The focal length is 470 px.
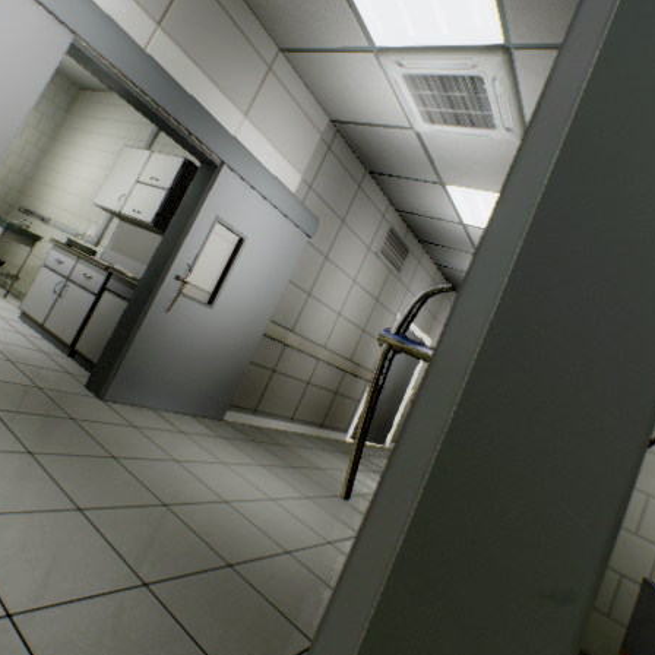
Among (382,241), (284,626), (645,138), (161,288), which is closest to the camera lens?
(645,138)

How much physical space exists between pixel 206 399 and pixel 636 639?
3.48 meters

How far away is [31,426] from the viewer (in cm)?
263

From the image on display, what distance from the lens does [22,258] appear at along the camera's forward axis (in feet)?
21.3

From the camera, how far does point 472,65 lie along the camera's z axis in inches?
120

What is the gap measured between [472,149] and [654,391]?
4.04m

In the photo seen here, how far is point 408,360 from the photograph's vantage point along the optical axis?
861cm

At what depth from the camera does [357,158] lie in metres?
5.35

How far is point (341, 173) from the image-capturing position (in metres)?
5.20

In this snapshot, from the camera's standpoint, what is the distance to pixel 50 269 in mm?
4982

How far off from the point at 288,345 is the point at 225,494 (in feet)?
8.36

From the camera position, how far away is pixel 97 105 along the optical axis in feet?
22.3

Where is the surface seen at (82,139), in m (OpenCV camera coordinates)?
(-3.71, -2.86, 6.69)

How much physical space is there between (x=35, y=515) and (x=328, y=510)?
2.23 m

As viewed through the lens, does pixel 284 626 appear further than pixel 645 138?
Yes

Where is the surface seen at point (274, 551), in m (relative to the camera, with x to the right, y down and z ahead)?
(-0.29, 1.16, 2.59)

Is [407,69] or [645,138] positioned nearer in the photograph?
[645,138]

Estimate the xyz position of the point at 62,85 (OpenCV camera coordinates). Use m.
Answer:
(-4.21, -3.85, 6.90)

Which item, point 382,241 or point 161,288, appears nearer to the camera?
point 161,288

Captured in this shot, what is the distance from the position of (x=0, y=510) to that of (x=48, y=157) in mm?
6999

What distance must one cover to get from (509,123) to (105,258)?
4.63 meters

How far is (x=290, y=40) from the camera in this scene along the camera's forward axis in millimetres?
3672

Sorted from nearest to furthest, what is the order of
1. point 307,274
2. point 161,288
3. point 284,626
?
point 284,626 → point 161,288 → point 307,274
